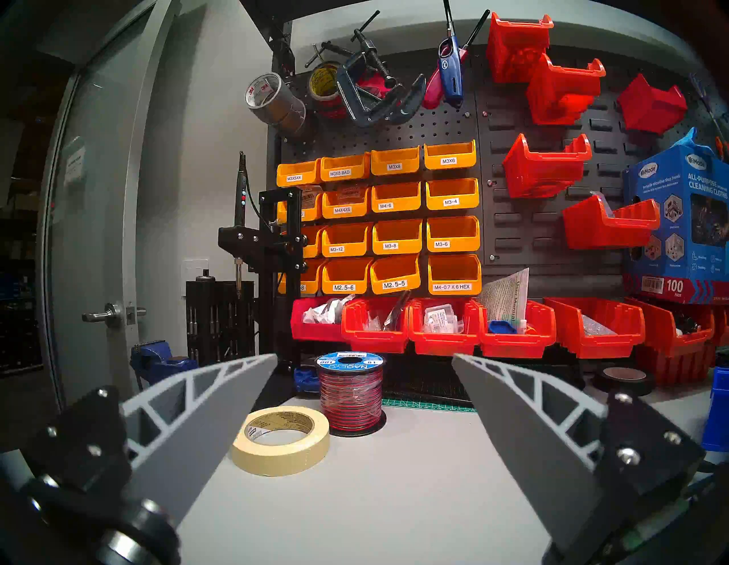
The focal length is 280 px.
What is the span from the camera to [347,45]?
72.1cm

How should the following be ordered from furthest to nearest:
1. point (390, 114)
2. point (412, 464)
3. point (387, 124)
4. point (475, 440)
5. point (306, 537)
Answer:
point (387, 124)
point (390, 114)
point (475, 440)
point (412, 464)
point (306, 537)

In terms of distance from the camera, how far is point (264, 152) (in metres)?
0.800

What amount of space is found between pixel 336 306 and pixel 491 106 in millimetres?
516

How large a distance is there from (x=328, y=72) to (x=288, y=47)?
0.270 m

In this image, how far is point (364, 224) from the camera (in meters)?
0.553

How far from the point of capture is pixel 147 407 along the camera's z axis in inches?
2.41

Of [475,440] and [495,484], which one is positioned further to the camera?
[475,440]

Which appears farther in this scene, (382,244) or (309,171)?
(309,171)

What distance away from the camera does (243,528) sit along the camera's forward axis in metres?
0.184

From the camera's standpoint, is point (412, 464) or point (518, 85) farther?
point (518, 85)

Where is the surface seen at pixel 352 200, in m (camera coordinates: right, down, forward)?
(-0.022, -0.164, 0.542)

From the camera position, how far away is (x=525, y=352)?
369mm

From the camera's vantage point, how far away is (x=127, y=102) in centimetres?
77.1

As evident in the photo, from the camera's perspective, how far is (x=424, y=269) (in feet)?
1.682

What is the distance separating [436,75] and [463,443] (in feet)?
1.907

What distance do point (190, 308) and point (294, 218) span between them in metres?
0.248

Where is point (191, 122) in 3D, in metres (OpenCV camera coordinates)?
(-0.611, -0.569, 0.872)

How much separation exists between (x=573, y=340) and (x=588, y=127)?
1.475ft

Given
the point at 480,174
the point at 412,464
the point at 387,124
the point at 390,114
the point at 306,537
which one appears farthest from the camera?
the point at 387,124

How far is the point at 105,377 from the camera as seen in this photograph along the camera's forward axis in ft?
2.703

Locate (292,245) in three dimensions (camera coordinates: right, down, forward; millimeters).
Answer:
(-127, -66, 487)

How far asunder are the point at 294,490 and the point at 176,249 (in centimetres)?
92.9
